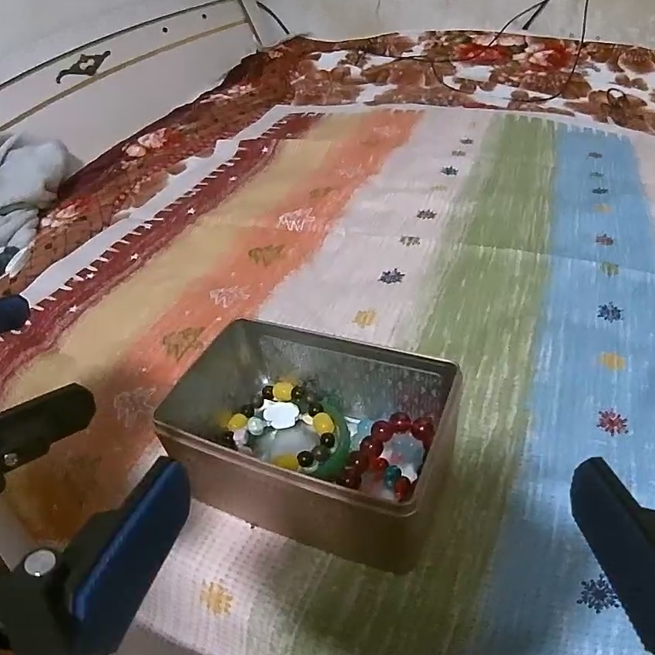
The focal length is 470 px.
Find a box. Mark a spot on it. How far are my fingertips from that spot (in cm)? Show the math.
Where the fingertips would meet: pixel (387, 463), depth ≈ 12.9 cm
Box: pixel (376, 381), depth ≈ 27.1 cm
Ahead = object depth - fingertip depth = 27.1 - 12.9 = 14.2 cm
Right of the fingertips ≈ -0.5 cm
Down from the fingertips ≈ -0.8 cm
Total distance = sqrt(ahead^2 + right^2 + down^2) = sqrt(14.2^2 + (-0.5)^2 + (-0.8)^2) = 14.2 cm
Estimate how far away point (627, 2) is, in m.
0.782
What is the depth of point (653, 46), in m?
0.824
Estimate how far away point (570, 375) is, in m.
0.312
